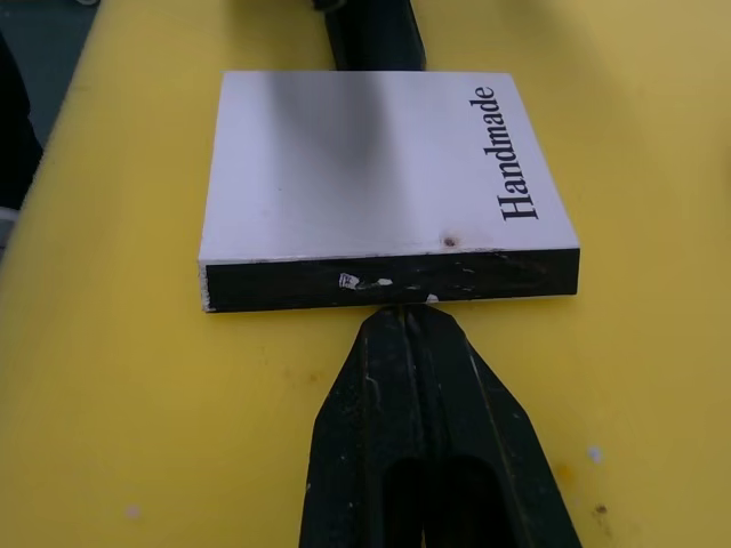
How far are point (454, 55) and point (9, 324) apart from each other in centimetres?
14.2

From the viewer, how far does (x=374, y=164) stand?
0.356ft

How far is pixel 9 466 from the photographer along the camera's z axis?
80 mm

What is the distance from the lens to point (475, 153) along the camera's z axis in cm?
11.3

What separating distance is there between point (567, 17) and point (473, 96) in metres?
0.073

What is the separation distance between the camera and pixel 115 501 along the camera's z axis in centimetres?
7.8

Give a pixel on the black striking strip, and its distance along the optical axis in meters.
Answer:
(491, 280), 0.100 meters

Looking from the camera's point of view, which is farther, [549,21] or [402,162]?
[549,21]

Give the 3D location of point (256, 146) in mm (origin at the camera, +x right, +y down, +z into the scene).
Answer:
(-27, -30, 109)

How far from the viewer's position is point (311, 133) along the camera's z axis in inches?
4.44

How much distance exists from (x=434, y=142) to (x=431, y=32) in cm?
6.1

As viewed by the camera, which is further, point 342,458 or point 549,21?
point 549,21

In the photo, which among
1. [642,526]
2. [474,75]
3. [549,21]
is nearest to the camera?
[642,526]

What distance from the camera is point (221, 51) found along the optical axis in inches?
5.47

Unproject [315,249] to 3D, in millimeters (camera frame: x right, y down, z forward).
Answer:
(-11, -4, 95)

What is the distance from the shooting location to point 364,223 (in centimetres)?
9.9

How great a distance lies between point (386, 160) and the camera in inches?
4.31

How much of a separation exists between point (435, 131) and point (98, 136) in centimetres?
9.0
